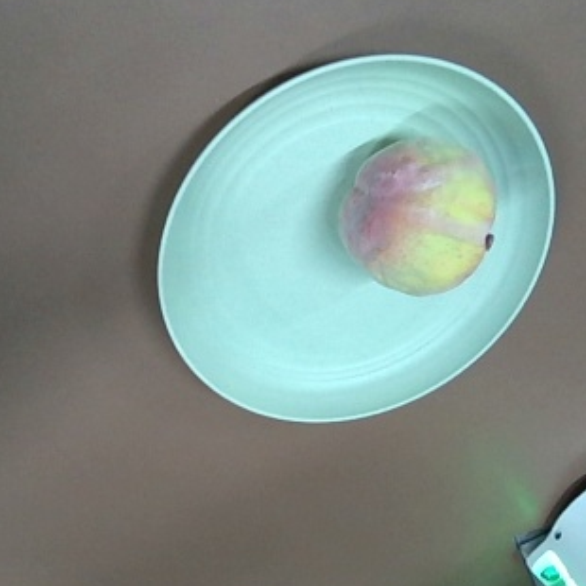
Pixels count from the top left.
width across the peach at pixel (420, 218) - 3 inches
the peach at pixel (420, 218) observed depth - 13 inches
